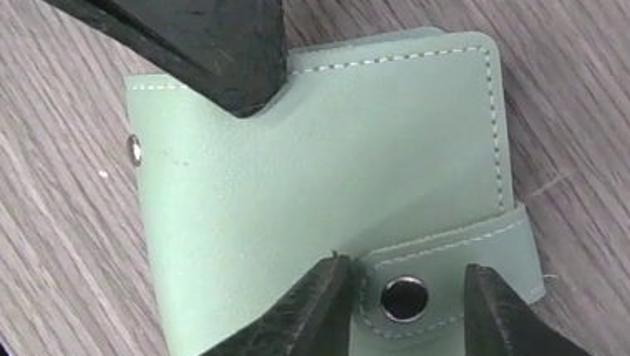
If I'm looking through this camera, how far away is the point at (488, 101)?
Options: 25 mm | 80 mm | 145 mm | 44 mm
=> 145 mm
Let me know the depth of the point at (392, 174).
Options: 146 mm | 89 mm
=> 146 mm
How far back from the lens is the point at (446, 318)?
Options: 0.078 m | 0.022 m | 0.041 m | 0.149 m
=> 0.149 m
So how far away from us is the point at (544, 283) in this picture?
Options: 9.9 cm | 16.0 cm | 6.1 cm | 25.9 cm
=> 16.0 cm
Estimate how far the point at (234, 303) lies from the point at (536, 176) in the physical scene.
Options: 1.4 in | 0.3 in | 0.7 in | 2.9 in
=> 2.9 in
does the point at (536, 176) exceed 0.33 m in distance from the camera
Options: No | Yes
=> No
